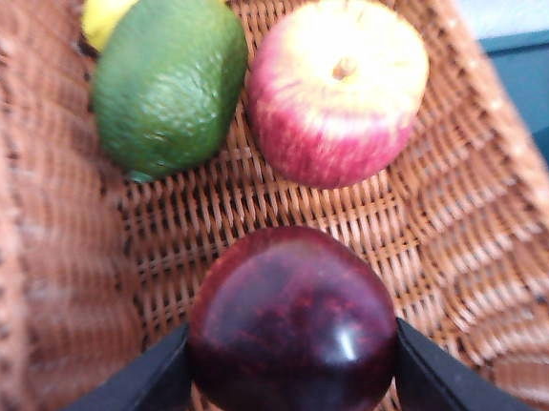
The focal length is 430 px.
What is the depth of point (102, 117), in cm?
16.4
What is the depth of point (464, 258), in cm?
18.7
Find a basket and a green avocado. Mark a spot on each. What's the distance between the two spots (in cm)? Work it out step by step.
Basket: pixel (97, 257), depth: about 16.7 cm
Green avocado: pixel (169, 75), depth: about 15.8 cm
Offset across the image: about 7.3 cm
Depth offset = 16.7 - 15.8 = 0.9 cm
Distance = sqrt(offset across the image^2 + depth offset^2) = sqrt(7.3^2 + 0.9^2) = 7.4 cm
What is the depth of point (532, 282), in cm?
16.5
